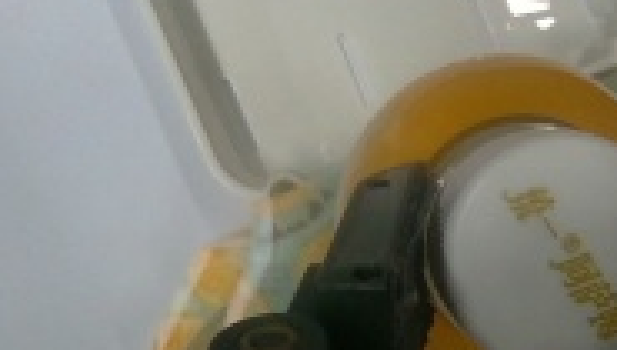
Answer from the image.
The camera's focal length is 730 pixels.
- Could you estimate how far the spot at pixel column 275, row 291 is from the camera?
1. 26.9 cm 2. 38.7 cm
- 1.
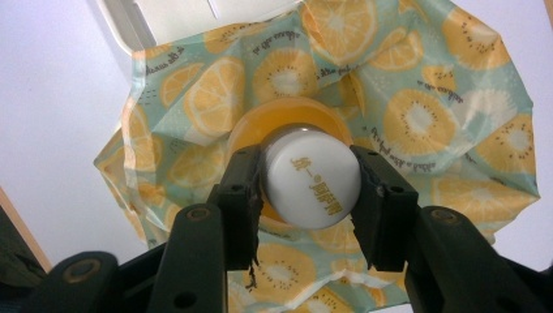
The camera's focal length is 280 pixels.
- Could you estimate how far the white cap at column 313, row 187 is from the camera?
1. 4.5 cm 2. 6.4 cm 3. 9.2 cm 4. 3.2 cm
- 3.
